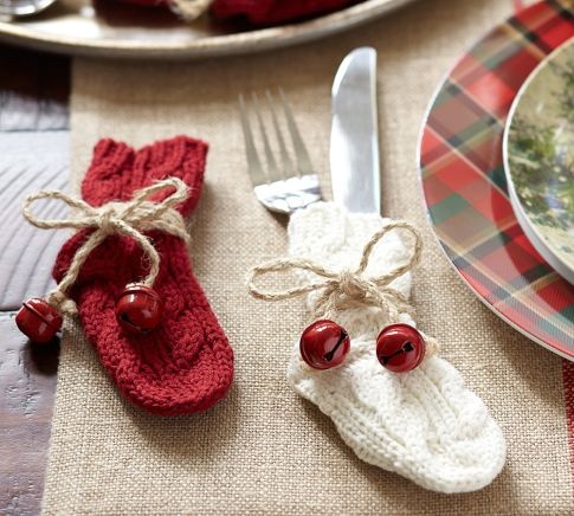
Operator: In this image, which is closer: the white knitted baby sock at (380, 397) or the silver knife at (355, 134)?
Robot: white knitted baby sock
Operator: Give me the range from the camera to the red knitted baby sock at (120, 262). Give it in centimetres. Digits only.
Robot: 49.2
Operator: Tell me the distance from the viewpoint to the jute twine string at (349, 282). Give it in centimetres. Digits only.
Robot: 47.1
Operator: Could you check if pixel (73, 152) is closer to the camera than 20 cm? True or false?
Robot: false
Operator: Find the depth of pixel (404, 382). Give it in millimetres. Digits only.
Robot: 460
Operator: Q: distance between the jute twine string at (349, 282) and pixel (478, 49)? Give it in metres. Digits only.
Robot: 0.140
